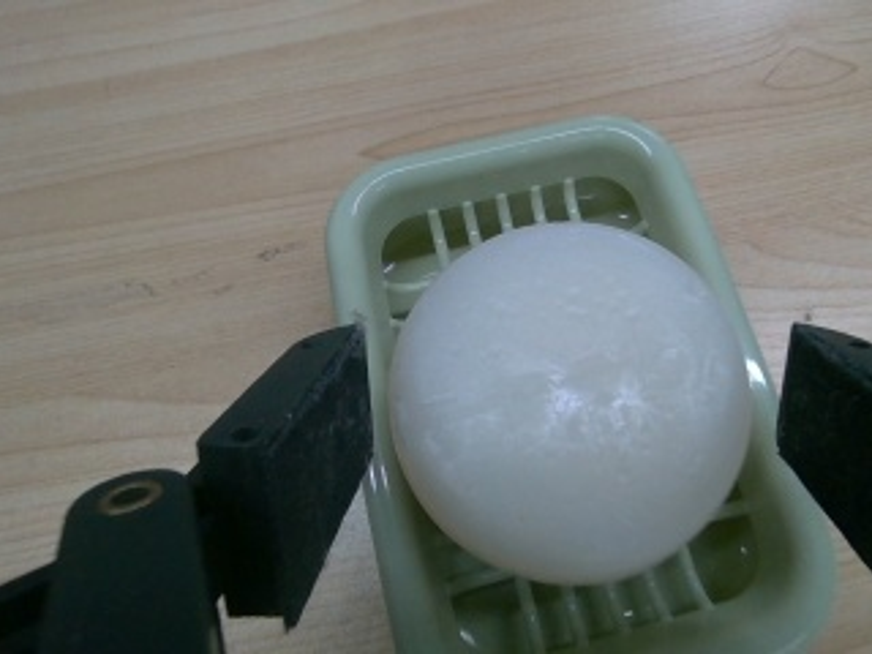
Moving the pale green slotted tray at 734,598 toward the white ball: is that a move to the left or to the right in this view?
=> left
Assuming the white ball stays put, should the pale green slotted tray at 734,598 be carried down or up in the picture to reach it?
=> up
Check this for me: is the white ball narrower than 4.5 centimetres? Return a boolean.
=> false
